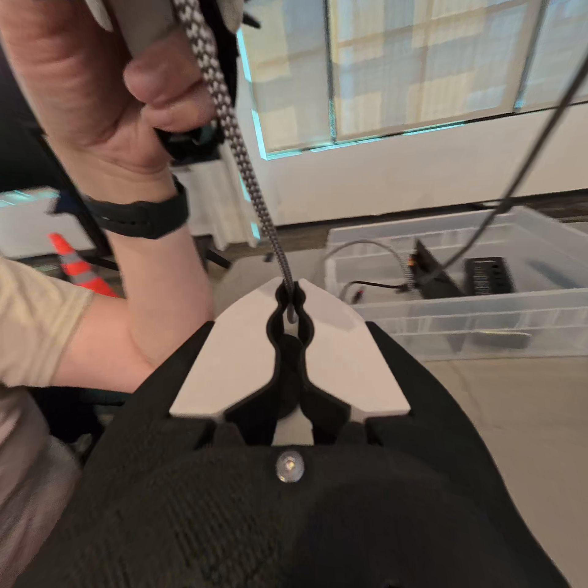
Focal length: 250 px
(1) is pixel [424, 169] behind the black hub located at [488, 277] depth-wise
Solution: Yes
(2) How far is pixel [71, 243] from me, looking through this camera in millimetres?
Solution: 2769 mm
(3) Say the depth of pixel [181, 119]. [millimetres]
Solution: 115 mm
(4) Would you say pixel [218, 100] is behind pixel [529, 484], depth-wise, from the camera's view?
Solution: No
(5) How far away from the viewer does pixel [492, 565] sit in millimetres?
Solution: 38 mm
